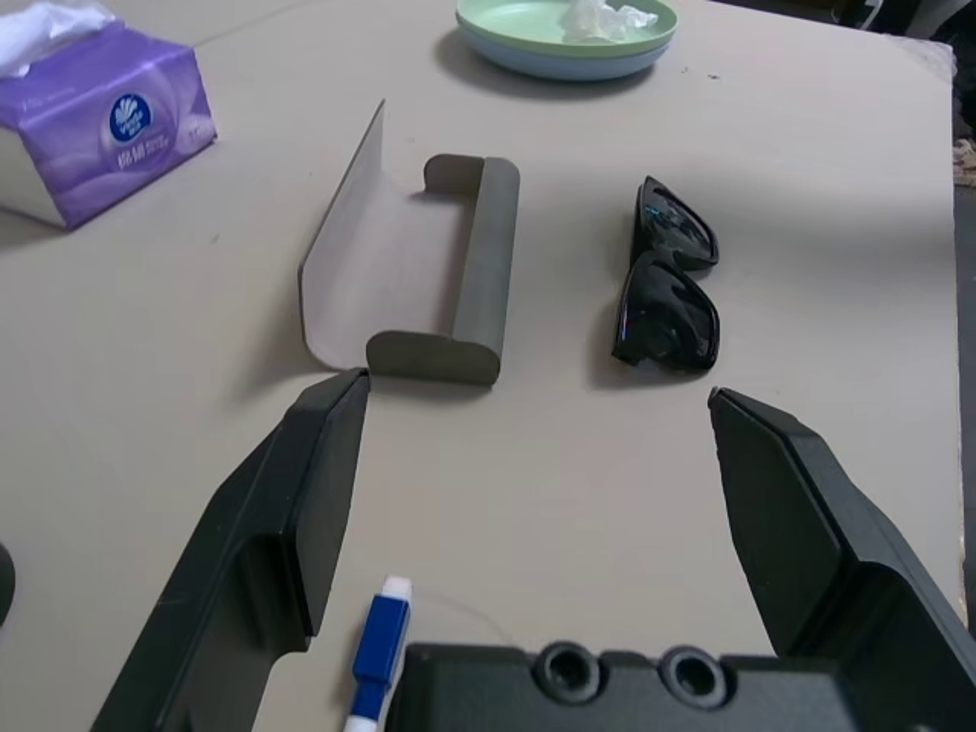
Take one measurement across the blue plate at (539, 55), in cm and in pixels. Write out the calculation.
Actual size ~ 14.7 cm
Opposite edges: (476, 50), (652, 64)
Size in the image = sqrt((652 - 476)**2 + (64 - 50)**2) = 177 px
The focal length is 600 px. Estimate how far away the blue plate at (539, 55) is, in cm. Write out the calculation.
Distance = focal length * actual size / size in the image = 600 * 14.7 / 177 = 49.8 cm
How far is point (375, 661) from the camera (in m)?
0.18
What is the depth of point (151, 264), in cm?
31.0
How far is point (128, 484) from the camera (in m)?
0.23
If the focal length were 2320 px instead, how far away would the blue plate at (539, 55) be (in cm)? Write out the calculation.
Distance = focal length * actual size / size in the image = 2320 * 14.7 / 177 = 192.7 cm
